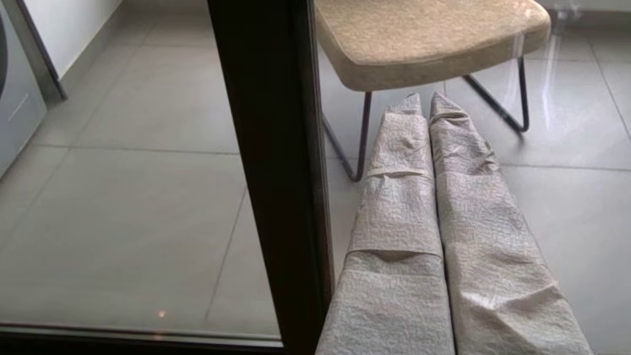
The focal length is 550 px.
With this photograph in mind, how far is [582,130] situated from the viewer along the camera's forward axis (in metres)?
1.657

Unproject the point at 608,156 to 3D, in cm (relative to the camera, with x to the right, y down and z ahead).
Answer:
(88.2, -5.7, 157.9)

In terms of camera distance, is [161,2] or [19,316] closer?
[19,316]

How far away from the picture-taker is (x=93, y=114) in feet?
6.116

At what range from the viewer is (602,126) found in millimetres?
1660

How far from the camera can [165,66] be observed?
2.009 m

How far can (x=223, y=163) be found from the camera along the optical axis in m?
1.685

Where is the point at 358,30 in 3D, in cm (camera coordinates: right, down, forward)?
(11.5, -38.1, 143.7)

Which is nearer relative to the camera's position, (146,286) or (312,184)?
(312,184)

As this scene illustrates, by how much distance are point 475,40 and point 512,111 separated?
43.5 centimetres

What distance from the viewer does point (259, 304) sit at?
1.362 meters

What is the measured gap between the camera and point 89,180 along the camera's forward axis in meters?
1.682

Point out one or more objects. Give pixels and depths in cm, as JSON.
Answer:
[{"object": "balcony door", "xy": [260, 114], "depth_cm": 65.4}]

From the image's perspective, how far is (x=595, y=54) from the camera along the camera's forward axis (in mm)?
1887

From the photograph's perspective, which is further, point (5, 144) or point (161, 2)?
point (161, 2)

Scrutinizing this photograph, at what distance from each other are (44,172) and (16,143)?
0.114m

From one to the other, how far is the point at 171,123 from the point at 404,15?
813 millimetres

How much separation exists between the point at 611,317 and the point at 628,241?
24.2cm
